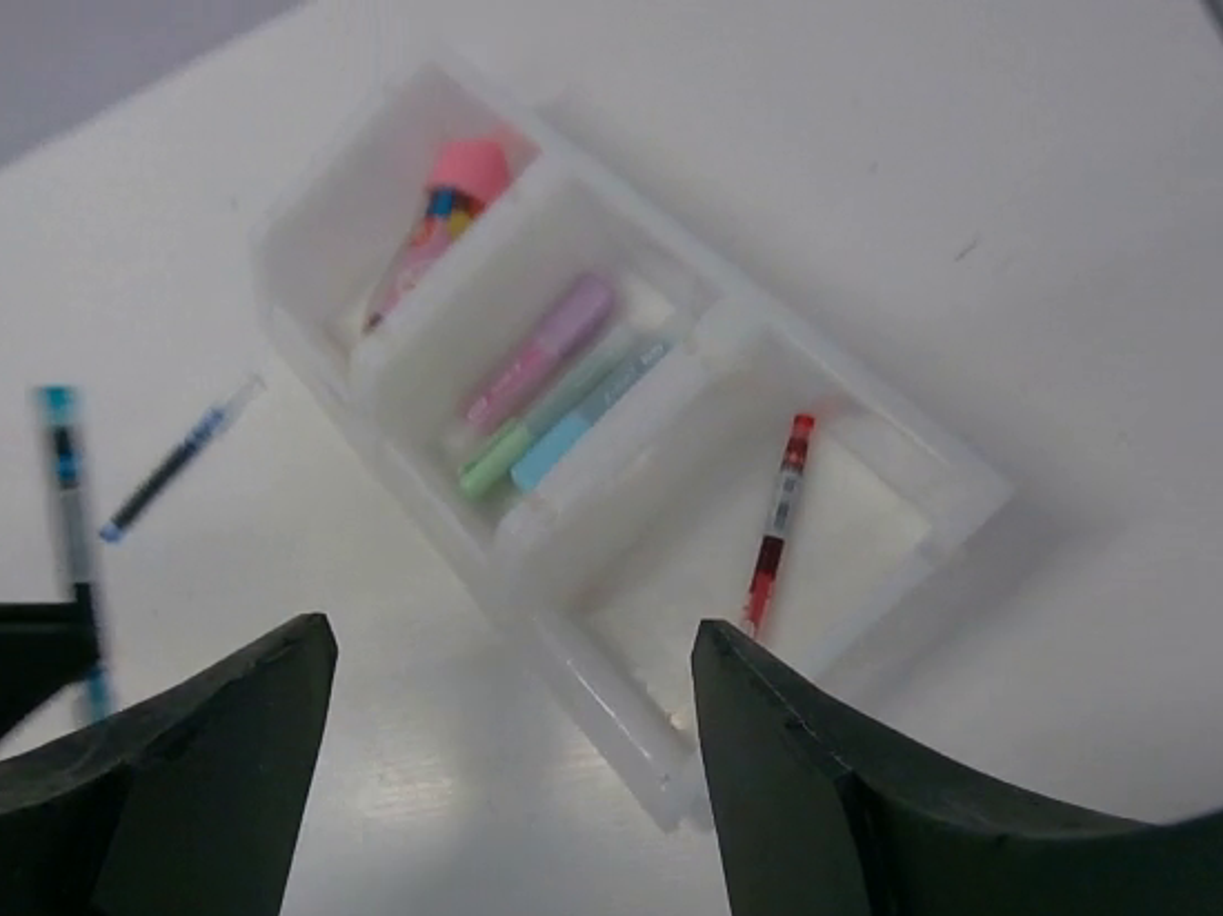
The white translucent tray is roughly 18 centimetres across.
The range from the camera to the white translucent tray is 40 centimetres.
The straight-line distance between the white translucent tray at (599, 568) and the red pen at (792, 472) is 10 centimetres.
